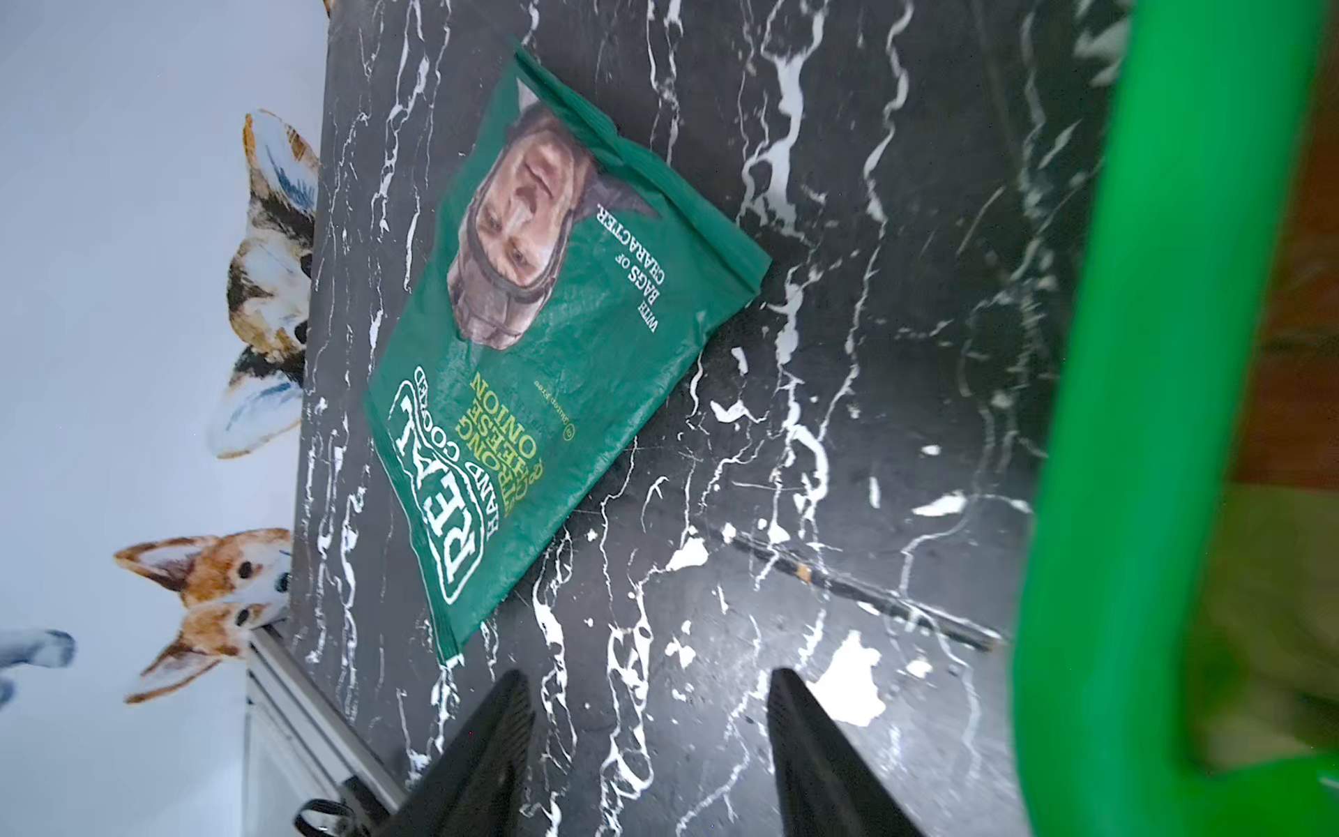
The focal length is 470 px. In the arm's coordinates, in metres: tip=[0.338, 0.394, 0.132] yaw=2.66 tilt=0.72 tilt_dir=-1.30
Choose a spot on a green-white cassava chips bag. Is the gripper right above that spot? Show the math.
Green-white cassava chips bag: at (588, 271)
Going straight down, the gripper lands at: (792, 570)
Error right in the picture ≈ -0.085 m
Error up in the picture ≈ 0.120 m
Picture right, in the arm's axes = (cos(yaw), sin(yaw)) = (cos(2.66), sin(2.66)) = (-0.886, 0.463)
Picture up, in the arm's axes = (-sin(yaw), cos(yaw)) = (-0.463, -0.886)
Move = error right × picture right + error up × picture up = -0.085 × (-0.886, 0.463) + 0.120 × (-0.463, -0.886) = (0.020, -0.146) m
New position = tip + move = (0.338, 0.394) + (0.020, -0.146) = (0.358, 0.248) m
Distance to move = √(0.020² + (-0.146)²) = 0.147 m
Lined up (within 0.02 m)? 0.147 ≥ 0.02, so no
